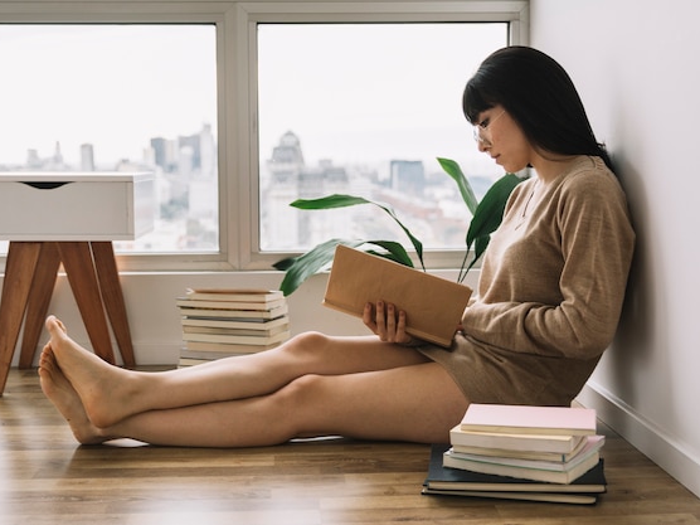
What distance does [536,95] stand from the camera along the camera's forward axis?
251 cm

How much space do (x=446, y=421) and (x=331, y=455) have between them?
0.98ft

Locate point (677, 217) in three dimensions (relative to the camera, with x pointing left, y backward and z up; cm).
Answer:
(-73, -232, 10)

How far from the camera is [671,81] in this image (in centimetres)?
235

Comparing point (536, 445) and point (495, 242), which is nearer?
point (536, 445)

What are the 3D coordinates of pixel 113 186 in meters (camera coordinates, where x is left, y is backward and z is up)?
(0.80, -3.48, 0.25)

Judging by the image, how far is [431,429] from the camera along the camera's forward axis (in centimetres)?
255

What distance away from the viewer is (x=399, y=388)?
251 centimetres

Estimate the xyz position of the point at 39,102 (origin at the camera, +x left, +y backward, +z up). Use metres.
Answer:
(1.19, -3.96, 0.61)

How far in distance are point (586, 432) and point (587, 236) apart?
471 millimetres

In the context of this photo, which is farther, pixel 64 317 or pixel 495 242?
pixel 64 317

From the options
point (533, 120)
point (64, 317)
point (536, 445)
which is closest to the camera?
point (536, 445)

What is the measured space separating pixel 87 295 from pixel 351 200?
38.8 inches

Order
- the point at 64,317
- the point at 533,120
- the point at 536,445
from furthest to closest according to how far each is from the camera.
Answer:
the point at 64,317
the point at 533,120
the point at 536,445

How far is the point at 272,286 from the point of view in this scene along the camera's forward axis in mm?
3902

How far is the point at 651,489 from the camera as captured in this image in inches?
90.4

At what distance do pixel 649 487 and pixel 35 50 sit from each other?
9.20 ft

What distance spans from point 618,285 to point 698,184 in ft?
1.01

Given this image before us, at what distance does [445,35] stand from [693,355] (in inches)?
81.1

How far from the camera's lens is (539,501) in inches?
86.3

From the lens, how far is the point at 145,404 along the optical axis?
2536 mm

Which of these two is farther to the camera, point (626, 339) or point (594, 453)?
point (626, 339)

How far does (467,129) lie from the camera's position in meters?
4.03
